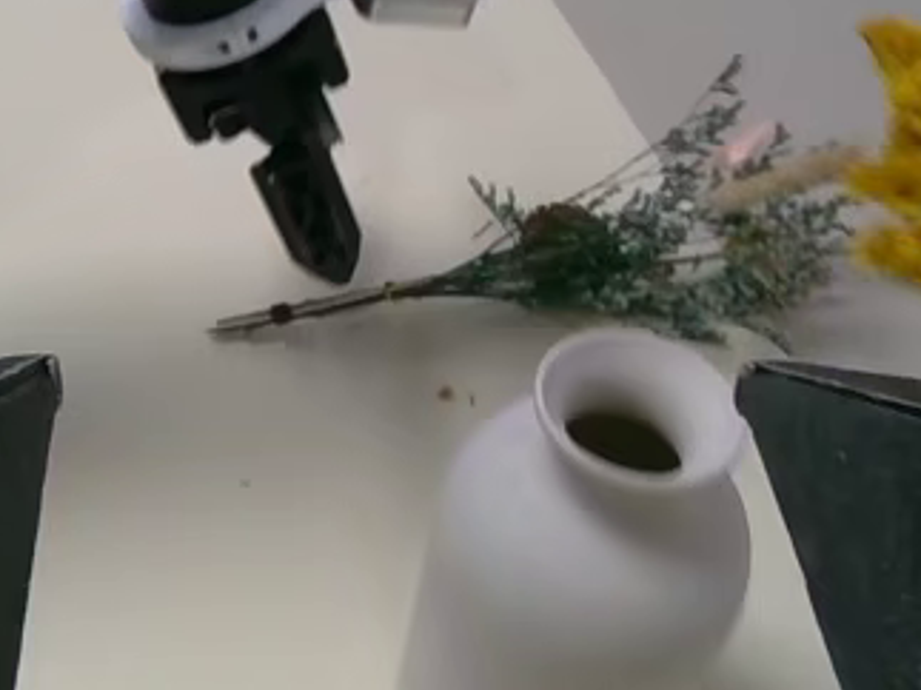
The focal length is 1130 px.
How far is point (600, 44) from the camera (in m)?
0.661
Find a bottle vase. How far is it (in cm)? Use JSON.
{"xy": [574, 583], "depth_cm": 25.7}
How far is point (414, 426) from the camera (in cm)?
43.3
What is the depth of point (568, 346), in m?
0.270
